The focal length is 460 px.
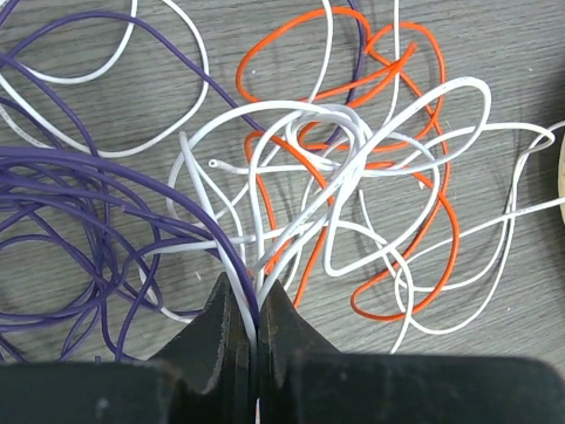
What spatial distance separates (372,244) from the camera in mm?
217

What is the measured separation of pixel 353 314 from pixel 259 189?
0.253 ft

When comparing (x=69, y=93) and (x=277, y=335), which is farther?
(x=69, y=93)

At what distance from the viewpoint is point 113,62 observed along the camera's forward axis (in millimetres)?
164

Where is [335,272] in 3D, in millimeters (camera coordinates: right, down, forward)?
(23, 27, 203)

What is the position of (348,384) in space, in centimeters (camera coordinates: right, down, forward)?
(0.5, 1.3, 3.3)

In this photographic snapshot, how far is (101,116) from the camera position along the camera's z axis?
16.6 cm

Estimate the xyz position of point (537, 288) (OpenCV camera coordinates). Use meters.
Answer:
(0.143, 0.043, 0.262)

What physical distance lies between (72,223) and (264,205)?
76 millimetres

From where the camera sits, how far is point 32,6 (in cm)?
15.3

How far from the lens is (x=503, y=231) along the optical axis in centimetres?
24.6

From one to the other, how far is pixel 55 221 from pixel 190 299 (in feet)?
0.198

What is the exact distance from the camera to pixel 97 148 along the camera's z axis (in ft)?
0.547

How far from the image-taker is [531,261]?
257 millimetres

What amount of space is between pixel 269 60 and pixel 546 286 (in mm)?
202

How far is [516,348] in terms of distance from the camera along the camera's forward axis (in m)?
0.263

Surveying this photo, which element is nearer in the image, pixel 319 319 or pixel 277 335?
pixel 277 335

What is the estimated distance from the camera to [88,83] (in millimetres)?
163

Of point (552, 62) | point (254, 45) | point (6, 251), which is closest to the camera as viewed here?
point (6, 251)

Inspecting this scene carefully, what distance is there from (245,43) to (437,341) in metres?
0.174

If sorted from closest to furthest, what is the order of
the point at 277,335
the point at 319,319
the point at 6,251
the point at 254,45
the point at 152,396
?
1. the point at 152,396
2. the point at 277,335
3. the point at 6,251
4. the point at 254,45
5. the point at 319,319

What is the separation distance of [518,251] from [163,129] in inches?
7.72

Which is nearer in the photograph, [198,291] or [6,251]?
[6,251]
